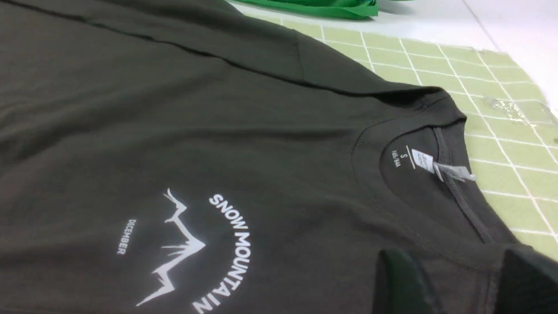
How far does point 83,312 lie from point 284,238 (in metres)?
0.124

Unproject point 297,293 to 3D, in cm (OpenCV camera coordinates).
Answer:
(1.0, 7.8, 29.2)

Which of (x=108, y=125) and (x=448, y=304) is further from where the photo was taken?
(x=108, y=125)

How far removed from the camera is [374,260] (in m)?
0.324

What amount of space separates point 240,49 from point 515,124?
281mm

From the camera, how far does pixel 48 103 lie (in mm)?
383

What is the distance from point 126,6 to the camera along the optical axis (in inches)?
21.23

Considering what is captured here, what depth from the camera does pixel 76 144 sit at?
1.162ft

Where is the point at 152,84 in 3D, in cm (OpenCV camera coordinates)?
(-10.8, -6.1, 43.5)

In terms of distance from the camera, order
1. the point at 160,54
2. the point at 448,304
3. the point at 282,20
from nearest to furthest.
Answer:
the point at 448,304, the point at 160,54, the point at 282,20

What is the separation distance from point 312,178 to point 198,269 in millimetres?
121

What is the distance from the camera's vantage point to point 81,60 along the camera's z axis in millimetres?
444

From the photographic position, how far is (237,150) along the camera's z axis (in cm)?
38.5

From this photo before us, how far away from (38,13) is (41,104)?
0.163 m

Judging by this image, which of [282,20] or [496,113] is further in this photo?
[282,20]

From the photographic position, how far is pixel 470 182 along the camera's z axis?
409 mm

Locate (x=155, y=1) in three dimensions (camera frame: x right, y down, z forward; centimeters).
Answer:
(-13.0, -16.4, 53.9)

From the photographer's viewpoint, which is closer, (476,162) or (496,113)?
(476,162)

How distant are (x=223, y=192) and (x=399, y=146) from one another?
0.546 ft

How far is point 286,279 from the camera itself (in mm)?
299

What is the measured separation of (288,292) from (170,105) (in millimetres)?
197

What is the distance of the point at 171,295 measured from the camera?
27.5cm

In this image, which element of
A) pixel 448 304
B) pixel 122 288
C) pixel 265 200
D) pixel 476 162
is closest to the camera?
pixel 122 288
